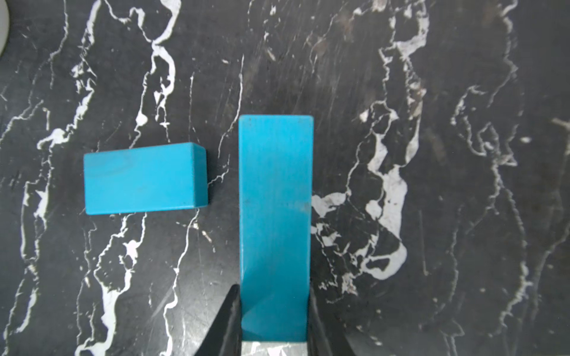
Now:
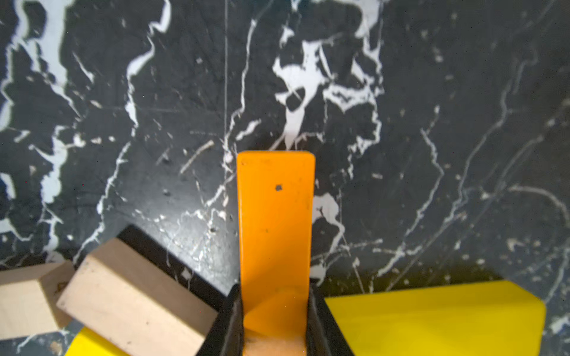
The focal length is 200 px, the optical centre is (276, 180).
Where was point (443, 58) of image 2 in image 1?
[384, 344]
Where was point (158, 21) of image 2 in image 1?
[164, 351]
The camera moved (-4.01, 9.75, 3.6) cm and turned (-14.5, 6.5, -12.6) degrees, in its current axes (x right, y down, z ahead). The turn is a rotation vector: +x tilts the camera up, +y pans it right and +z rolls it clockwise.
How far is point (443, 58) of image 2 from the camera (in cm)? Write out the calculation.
Match in image 1: (384, 344)
Lens distortion: small, but non-square pixels can throw off triangulation
Depth: about 7.7 cm
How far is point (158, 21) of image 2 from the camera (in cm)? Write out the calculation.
Match in image 1: (164, 351)
Lens distortion: small, but non-square pixels can throw off triangulation
Depth: about 7.7 cm
